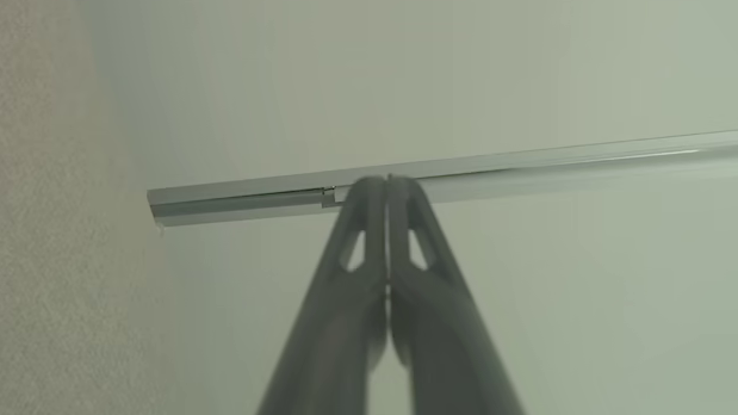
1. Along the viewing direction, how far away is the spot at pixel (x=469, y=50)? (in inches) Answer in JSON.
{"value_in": 27.2}
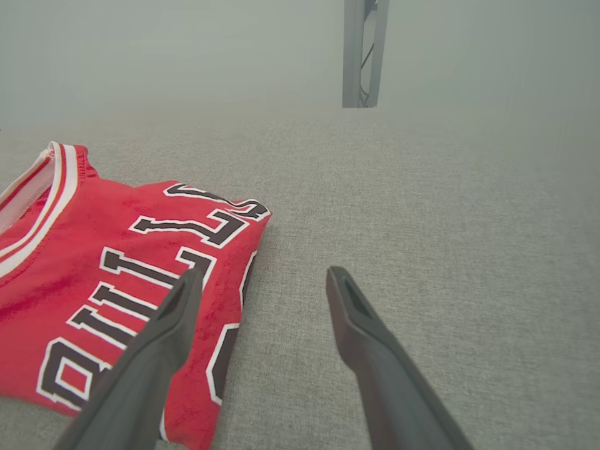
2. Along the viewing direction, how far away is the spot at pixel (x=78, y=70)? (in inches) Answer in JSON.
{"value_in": 26.2}
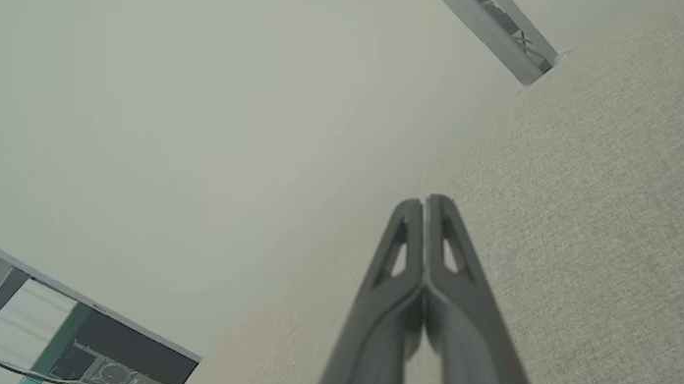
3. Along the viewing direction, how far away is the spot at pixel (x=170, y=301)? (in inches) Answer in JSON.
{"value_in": 43.7}
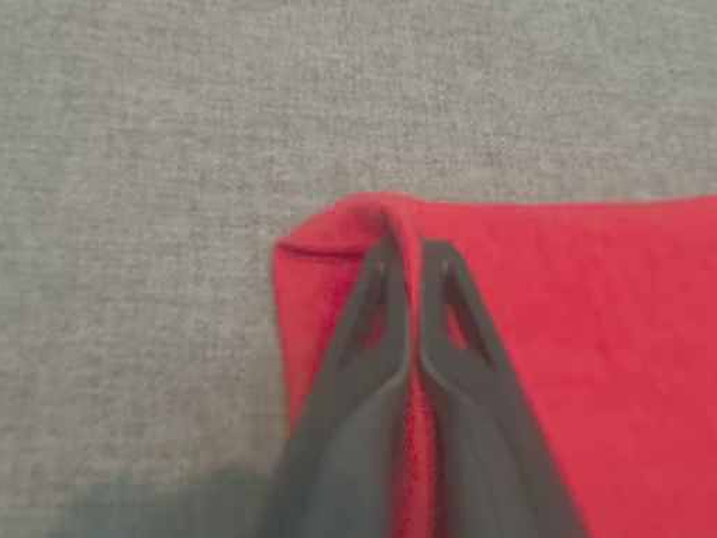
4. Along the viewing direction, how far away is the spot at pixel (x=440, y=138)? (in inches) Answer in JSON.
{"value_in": 5.0}
